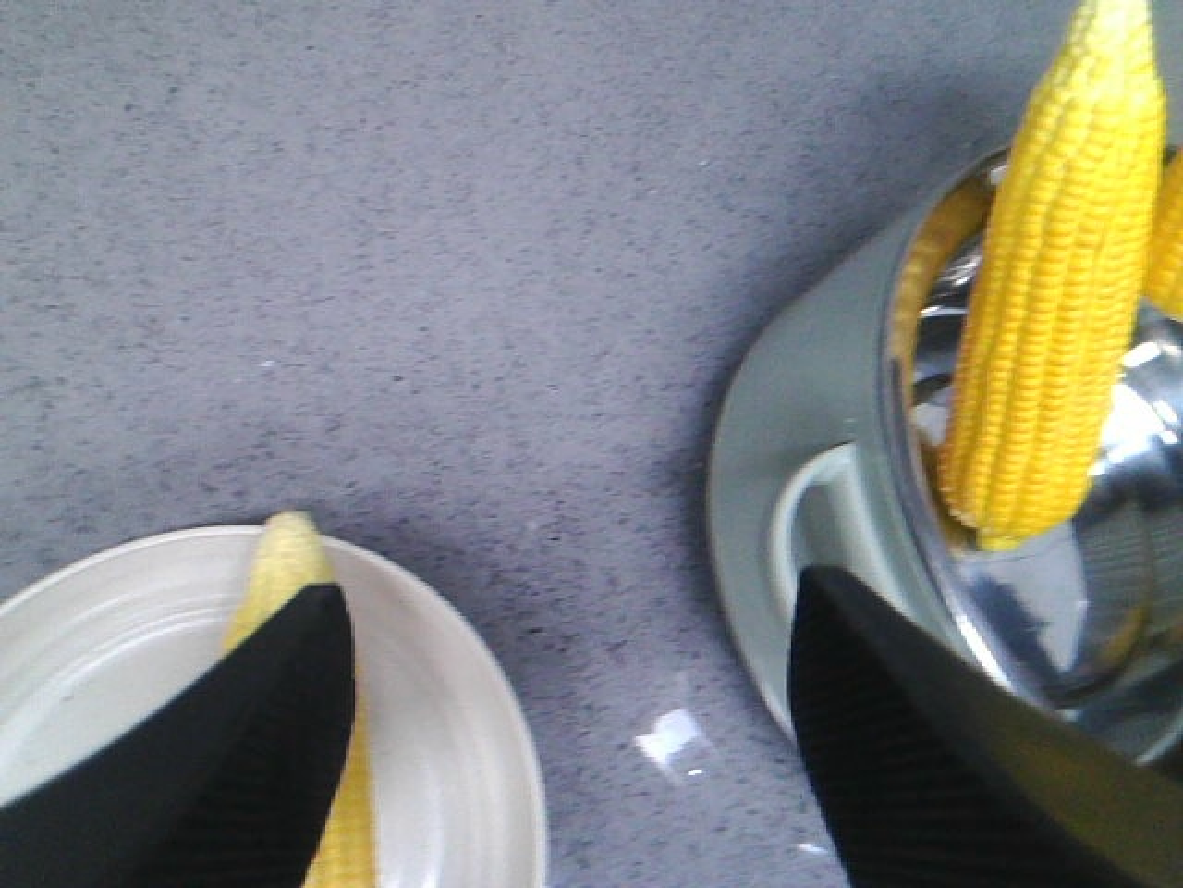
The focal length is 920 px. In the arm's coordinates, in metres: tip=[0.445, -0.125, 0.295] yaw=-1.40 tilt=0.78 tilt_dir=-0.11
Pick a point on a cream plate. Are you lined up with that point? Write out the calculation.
Cream plate: at (113, 633)
Going straight down, the gripper lands at: (383, 715)
Gap right in the picture: about -0.087 m
Gap up in the picture: about 0.024 m
Picture right, in the arm's axes = (cos(yaw), sin(yaw)) = (cos(-1.40), sin(-1.40)) = (0.170, -0.985)
Picture up, in the arm's axes = (-sin(yaw), cos(yaw)) = (0.985, 0.170)
Move = gap right * picture right + gap up * picture up = -0.087 * (0.170, -0.985) + 0.024 * (0.985, 0.170) = (0.009, 0.090) m
New position = tip + move = (0.445, -0.125) + (0.009, 0.090) = (0.454, -0.035) m
Distance to move = sqrt(0.009^2 + 0.090^2) = 0.090 m
Lined up (within 0.02 m)? 0.090 >= 0.02, so no
